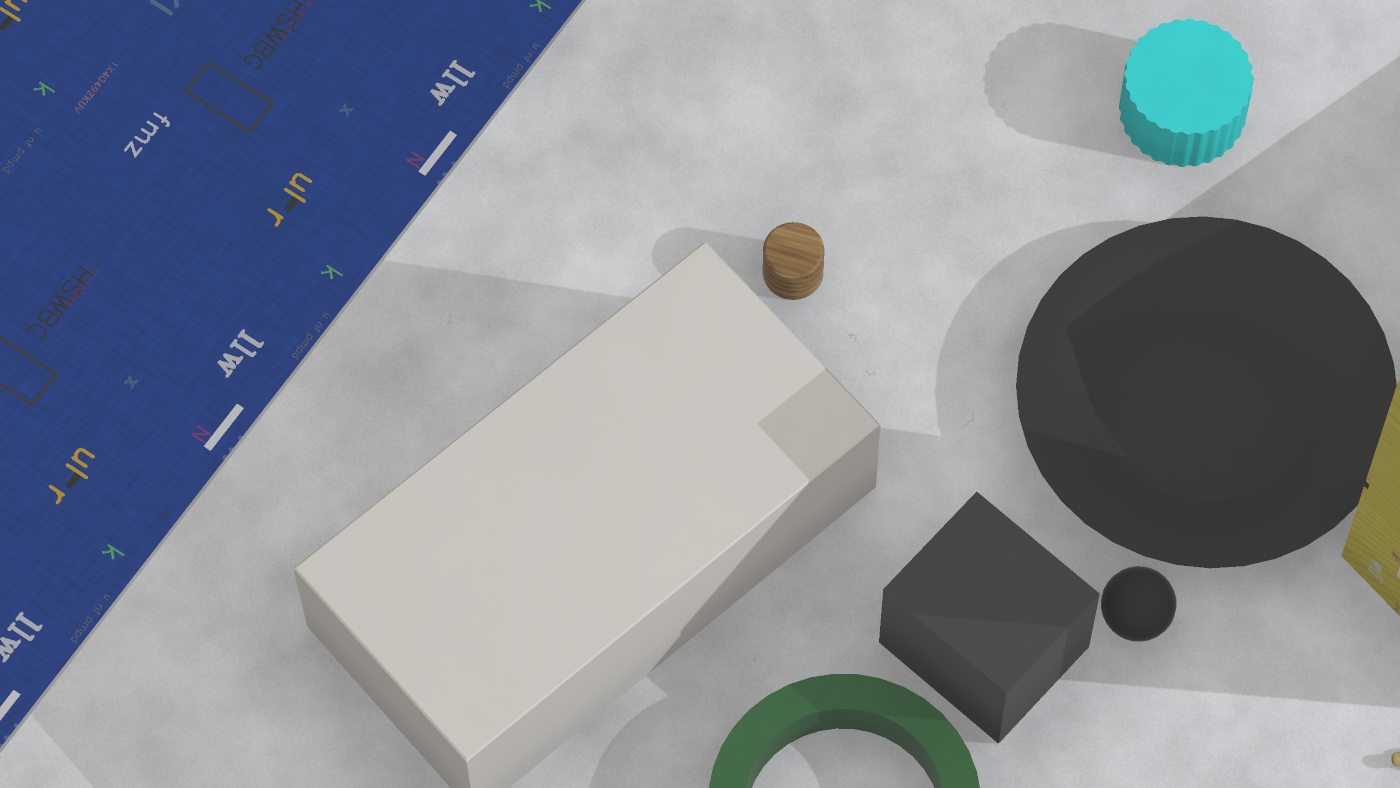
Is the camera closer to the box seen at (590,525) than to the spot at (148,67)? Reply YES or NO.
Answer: YES.
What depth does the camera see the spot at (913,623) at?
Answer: 1.85 m.
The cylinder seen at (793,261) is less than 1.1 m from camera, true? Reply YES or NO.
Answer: NO.
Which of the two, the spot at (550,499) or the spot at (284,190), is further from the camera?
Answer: The spot at (284,190).
